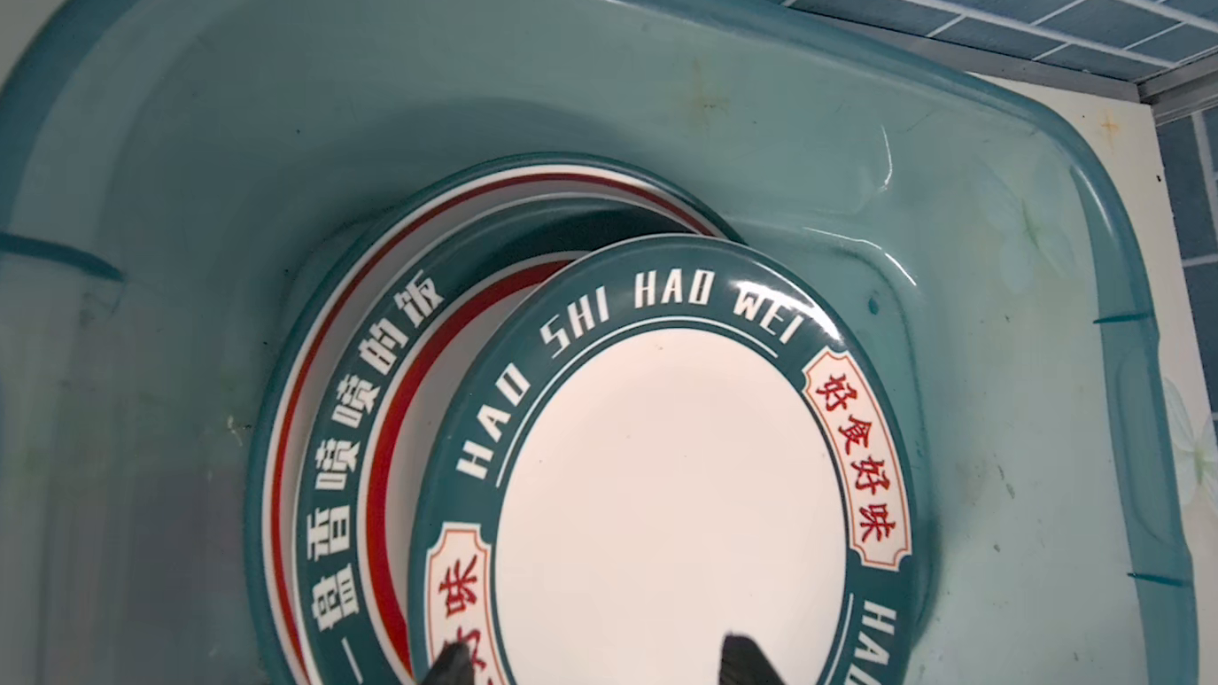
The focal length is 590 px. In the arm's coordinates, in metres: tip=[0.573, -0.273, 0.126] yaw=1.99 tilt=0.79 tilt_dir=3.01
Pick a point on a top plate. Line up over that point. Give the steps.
Top plate: at (669, 549)
Spot straight below the gripper: (470, 560)
Gap right in the picture ≈ 0.065 m
Gap up in the picture ≈ -0.004 m
Picture right, in the arm's axes = (cos(yaw), sin(yaw)) = (cos(1.99), sin(1.99)) = (-0.407, 0.913)
Picture up, in the arm's axes = (-sin(yaw), cos(yaw)) = (-0.913, -0.407)
Move = gap right * picture right + gap up * picture up = 0.065 * (-0.407, 0.913) + (-0.004) * (-0.913, -0.407) = (-0.023, 0.061) m
New position = tip + move = (0.573, -0.273) + (-0.023, 0.061) = (0.550, -0.212) m
Length of the move = sqrt((-0.023)^2 + 0.061^2) = 0.065 m
Already lined up (within 0.02 m)? 0.065 >= 0.02, so no
